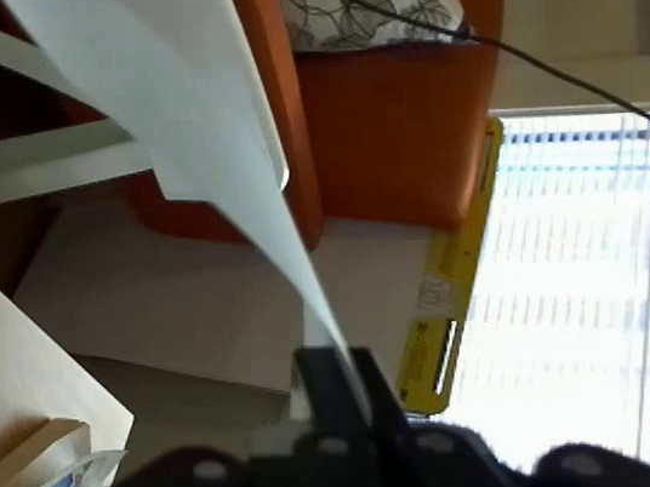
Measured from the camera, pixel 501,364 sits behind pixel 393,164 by 42cm.
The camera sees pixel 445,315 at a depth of 137cm.
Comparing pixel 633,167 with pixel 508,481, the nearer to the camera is pixel 508,481.
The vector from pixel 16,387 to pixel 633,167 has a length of 164cm.
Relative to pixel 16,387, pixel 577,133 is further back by 144cm.
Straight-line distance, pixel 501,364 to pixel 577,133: 53cm.
